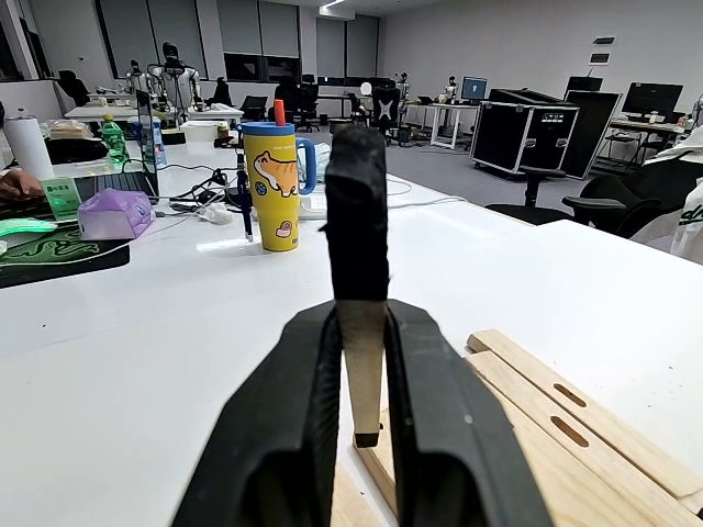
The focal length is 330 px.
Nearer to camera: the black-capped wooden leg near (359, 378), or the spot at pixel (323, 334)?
The spot at pixel (323, 334) is in front.
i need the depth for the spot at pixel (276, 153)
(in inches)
The camera is 20.6 inches from the spot at pixel (276, 153).
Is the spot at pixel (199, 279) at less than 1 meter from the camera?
yep
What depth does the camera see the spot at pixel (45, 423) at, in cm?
Close to 29.0 centimeters.
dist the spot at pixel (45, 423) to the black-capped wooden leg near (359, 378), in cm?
Estimated: 34.8 centimeters.
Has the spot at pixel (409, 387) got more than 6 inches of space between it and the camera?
nope
